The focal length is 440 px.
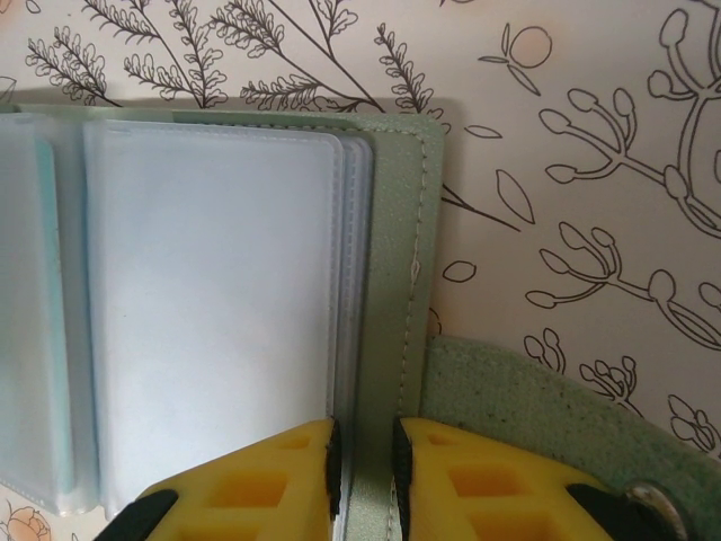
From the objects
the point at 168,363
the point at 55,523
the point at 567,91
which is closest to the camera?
the point at 567,91

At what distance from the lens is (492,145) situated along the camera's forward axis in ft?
0.263

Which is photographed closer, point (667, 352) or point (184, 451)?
point (667, 352)

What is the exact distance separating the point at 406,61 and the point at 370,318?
49mm

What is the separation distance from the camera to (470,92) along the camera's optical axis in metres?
0.080

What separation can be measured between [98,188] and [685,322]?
4.71 inches

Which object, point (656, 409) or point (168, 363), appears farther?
point (168, 363)

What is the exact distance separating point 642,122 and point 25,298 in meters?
0.135

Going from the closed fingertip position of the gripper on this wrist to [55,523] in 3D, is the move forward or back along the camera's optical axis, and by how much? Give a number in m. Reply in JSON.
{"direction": "forward", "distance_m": 0.040}

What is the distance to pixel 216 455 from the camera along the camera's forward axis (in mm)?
101

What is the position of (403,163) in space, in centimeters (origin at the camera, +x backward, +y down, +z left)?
(-8.1, -1.9, -0.7)

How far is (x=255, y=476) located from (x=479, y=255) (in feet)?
0.181

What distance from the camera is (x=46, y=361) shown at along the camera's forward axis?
10.5 cm

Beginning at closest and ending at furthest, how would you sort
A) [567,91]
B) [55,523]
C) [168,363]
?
[567,91] → [168,363] → [55,523]

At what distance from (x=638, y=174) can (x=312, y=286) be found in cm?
6.1

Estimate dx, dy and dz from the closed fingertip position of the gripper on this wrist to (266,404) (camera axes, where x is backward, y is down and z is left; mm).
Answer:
(-1, -7, 22)

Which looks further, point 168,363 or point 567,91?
point 168,363

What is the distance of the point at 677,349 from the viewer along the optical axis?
0.077 m

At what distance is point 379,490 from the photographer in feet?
0.310

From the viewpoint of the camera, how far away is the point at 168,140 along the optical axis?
88 millimetres

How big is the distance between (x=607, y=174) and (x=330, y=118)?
51 mm

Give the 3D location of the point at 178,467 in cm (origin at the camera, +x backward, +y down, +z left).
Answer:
(-10.5, 4.7, 4.5)

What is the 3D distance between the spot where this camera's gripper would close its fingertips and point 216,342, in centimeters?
3.9

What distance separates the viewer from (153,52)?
9.7 cm

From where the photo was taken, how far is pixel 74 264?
102 mm

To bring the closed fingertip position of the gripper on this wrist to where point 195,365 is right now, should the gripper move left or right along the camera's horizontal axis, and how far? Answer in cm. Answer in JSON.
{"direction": "left", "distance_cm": 3.9}

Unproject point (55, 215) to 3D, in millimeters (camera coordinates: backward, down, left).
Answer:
(-98, -12, 70)
